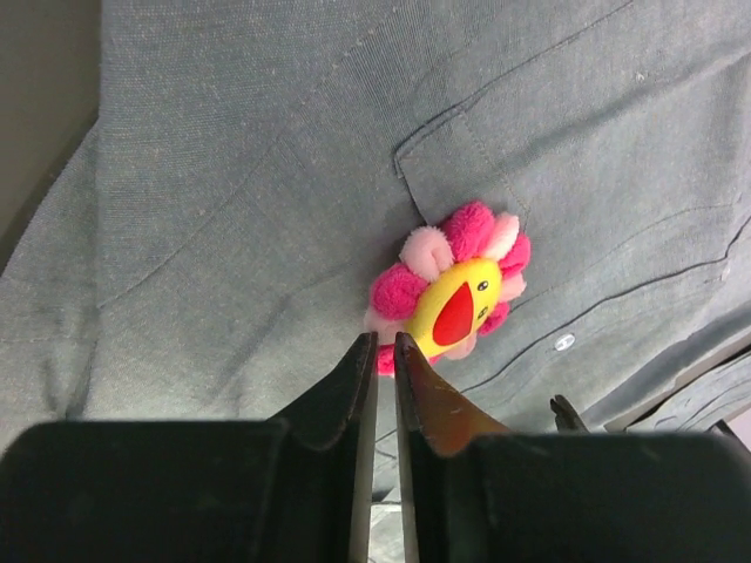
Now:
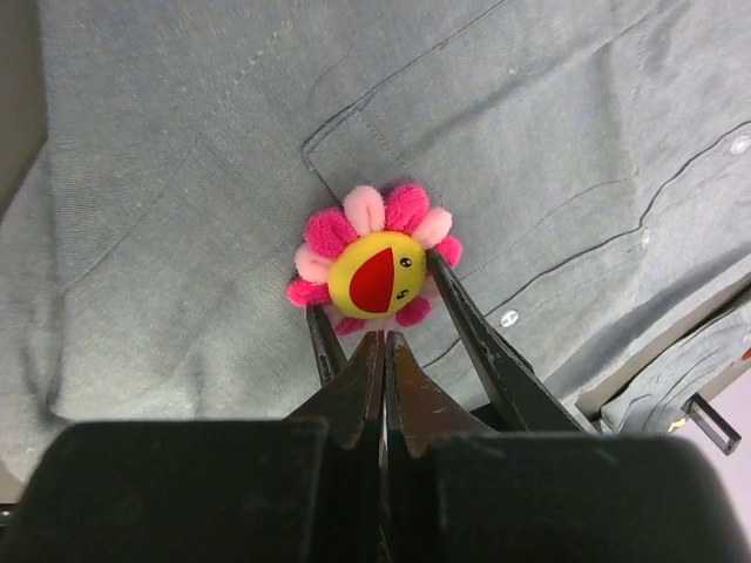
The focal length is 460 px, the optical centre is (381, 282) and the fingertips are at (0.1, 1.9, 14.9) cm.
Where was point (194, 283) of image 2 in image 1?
[248, 299]
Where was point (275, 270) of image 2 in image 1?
[338, 288]
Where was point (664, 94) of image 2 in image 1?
out of view
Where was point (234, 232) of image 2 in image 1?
[299, 243]
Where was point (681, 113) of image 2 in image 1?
out of view
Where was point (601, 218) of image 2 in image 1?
[685, 245]
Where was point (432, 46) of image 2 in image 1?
[560, 39]
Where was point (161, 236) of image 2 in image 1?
[222, 249]
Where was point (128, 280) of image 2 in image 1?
[178, 299]
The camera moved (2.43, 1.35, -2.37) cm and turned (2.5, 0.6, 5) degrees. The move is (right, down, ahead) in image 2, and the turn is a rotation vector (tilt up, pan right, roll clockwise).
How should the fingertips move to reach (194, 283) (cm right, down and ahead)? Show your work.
Same point in image 1: (248, 299)
Lens distortion: small
Corrected for the turn = (248, 299) rotated by (-2.5, -0.6, -5) degrees = (245, 331)
Parallax in x = 245 - 194 = 51 px
Pixels from centre = 245 - 381 = -136 px
Depth = (focal length * move right - pixels from centre * move ahead) / parallax = (460 * 2.43 - (-136) * (-2.37)) / 51 = (1117.8 - 322.32) / 51 = 795.48 / 51 = 15.6 cm
Right of the camera = (x - centre x) * depth / focal length = (194 - 381) * 15.6 / 460 = -6.3 cm
Down from the camera = (y - centre y) * depth / focal length = (283 - 282) * 15.6 / 460 = 0.0 cm
Offset = (right, down, depth) - fingertips = (-6.3, 0.0, 15.6) - (0.1, 1.9, 14.9) = (-6.4, -1.9, 0.7) cm
Between the fingers? no
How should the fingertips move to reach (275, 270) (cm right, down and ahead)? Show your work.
Same point in image 1: (338, 288)
Lens distortion: small
Corrected for the turn = (338, 288) rotated by (-2.5, -0.6, -5) degrees = (335, 312)
Parallax in x = 335 - 275 = 60 px
Pixels from centre = 335 - 381 = -46 px
Depth = (focal length * move right - pixels from centre * move ahead) / parallax = (460 * 2.43 - (-46) * (-2.37)) / 60 = (1117.8 - 109.02) / 60 = 1008.78 / 60 = 16.8 cm
Right of the camera = (x - centre x) * depth / focal length = (275 - 381) * 16.8 / 460 = -3.9 cm
Down from the camera = (y - centre y) * depth / focal length = (270 - 282) * 16.8 / 460 = -0.4 cm
Offset = (right, down, depth) - fingertips = (-3.9, -0.4, 16.8) - (0.1, 1.9, 14.9) = (-4.0, -2.3, 1.9) cm
Between the fingers? no
